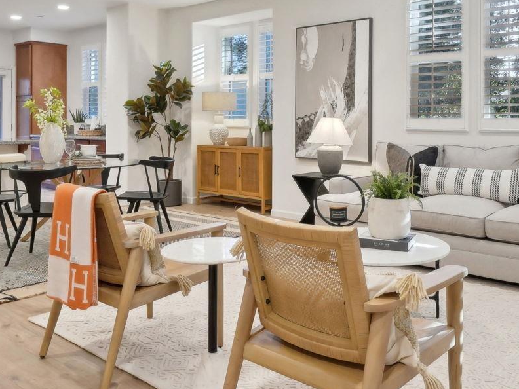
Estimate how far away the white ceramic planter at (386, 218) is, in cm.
276.8
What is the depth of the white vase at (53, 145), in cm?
464.5
